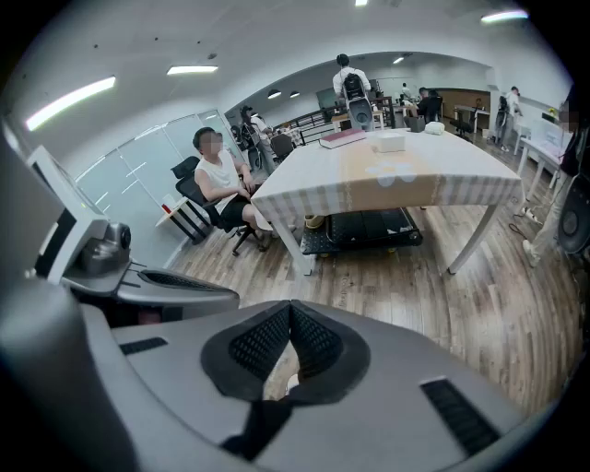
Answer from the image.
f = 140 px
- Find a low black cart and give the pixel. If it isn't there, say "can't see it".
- (364, 229)
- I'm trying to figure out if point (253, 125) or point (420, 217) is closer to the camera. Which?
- Point (420, 217).
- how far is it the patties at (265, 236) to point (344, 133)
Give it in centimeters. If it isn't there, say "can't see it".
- can't see it
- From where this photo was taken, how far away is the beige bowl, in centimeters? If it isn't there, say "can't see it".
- can't see it
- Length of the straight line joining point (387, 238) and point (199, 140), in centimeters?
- About 157.5cm.
